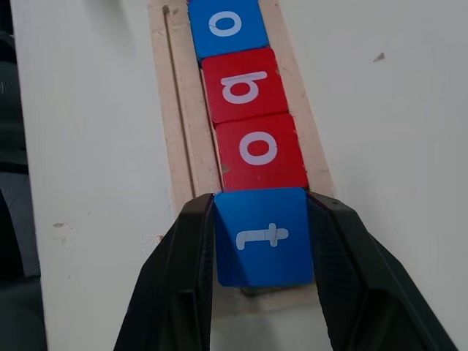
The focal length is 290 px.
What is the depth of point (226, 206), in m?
0.094
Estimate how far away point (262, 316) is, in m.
0.107
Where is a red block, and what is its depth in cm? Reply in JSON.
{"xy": [243, 80], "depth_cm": 11.3}
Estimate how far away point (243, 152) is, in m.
0.107
